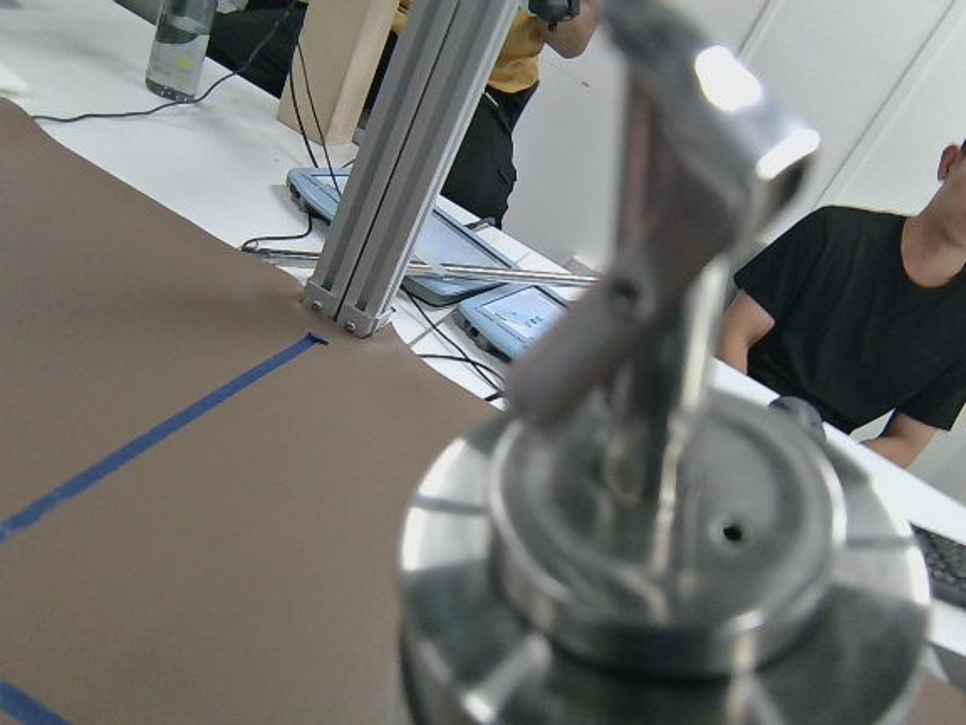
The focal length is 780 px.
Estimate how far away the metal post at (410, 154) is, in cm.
56.0
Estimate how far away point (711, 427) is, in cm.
16.3
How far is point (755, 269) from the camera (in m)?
1.525
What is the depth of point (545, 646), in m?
0.140
